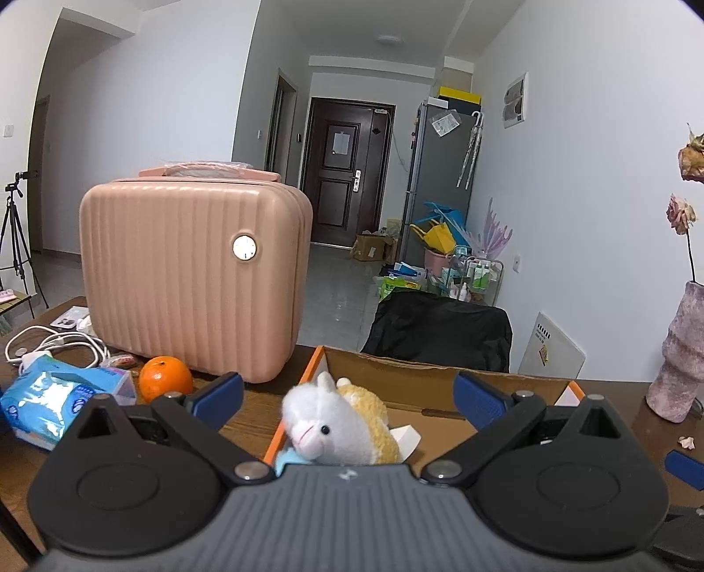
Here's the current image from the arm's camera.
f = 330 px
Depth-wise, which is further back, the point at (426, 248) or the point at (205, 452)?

the point at (426, 248)

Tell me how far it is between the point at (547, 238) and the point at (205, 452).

1.64 meters

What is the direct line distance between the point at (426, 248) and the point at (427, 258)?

0.10 meters

